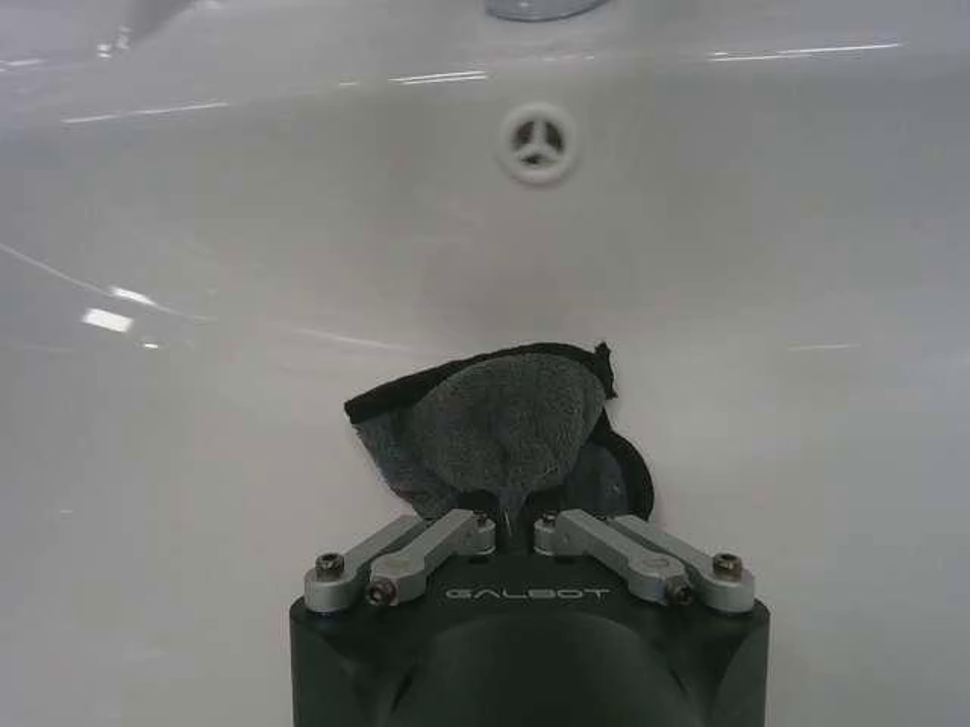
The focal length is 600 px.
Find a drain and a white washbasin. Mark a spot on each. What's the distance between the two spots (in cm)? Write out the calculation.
Drain: at (537, 140), depth ≈ 20.3 cm
White washbasin: at (270, 203), depth ≈ 23.7 cm
Offset across the image ≈ 10.4 cm
Depth offset = 23.7 - 20.3 = 3.4 cm
Total distance = sqrt(offset across the image^2 + depth offset^2) = sqrt(10.4^2 + 3.4^2) = 10.9 cm
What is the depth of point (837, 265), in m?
0.205
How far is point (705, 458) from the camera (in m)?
0.217
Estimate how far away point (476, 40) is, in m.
0.197
